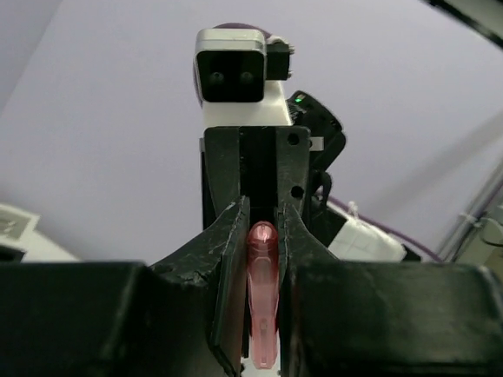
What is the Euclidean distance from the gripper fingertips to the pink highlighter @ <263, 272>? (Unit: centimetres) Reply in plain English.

Straight-line range from the fingertips to the pink highlighter @ <263, 272>: 3.3 cm.

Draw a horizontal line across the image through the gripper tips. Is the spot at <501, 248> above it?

No.

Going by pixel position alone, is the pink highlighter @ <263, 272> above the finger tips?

No.

